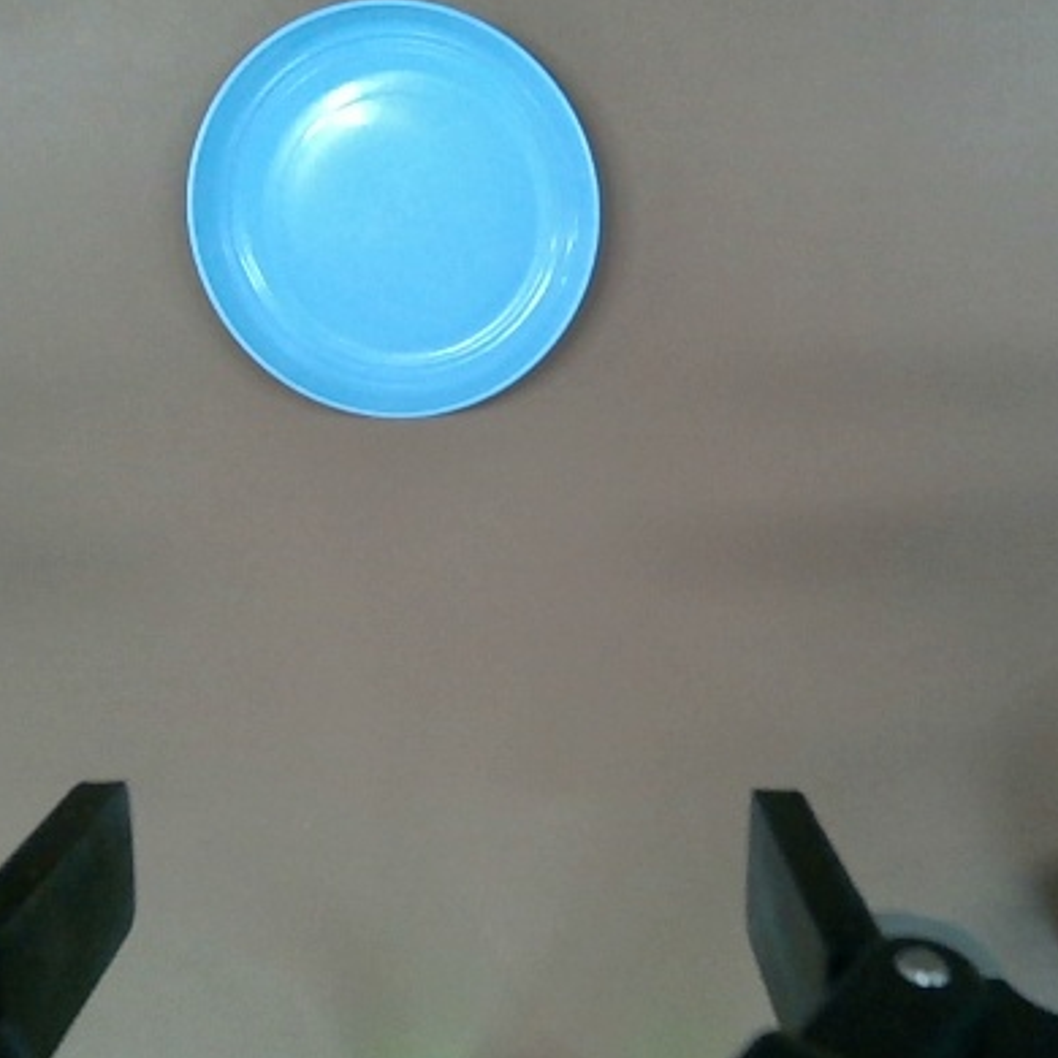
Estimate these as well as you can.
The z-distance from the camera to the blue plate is 516 millimetres.
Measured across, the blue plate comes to 199 millimetres.
